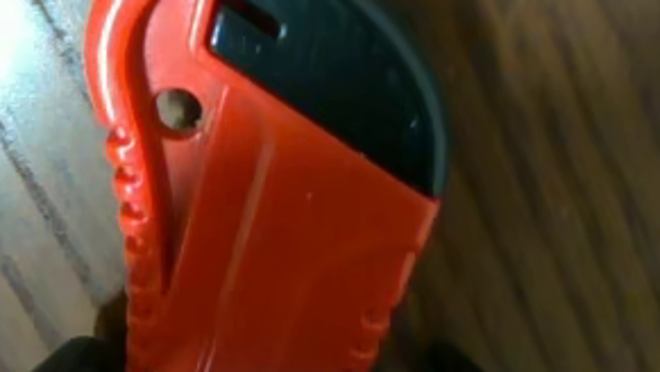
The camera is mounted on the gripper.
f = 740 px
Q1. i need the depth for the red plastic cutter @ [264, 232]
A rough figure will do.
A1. 0.08 m

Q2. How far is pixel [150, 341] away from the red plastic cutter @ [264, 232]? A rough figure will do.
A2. 0.02 m

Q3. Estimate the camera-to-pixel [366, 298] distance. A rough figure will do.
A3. 0.08 m

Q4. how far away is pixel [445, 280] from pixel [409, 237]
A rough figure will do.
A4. 0.02 m

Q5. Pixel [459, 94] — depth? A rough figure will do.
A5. 0.09 m

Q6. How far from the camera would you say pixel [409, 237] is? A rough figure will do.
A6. 0.08 m

